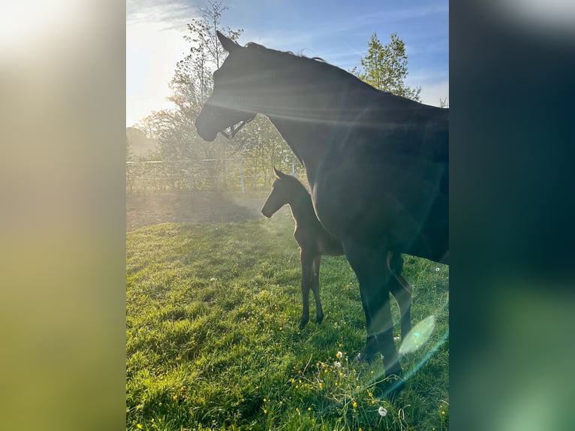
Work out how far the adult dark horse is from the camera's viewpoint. 1.96 metres
